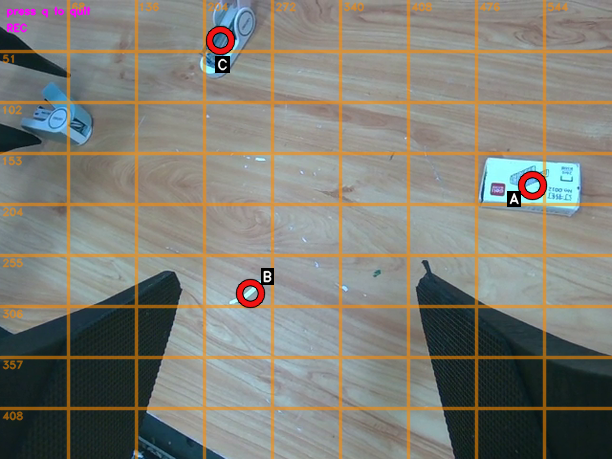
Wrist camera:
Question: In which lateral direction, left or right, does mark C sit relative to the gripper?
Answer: left

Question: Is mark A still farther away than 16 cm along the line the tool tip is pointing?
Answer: No.

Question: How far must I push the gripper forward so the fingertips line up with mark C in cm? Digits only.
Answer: 27.4

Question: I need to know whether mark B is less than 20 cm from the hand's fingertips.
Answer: Yes.

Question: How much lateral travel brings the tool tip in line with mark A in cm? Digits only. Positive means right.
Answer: 14.3

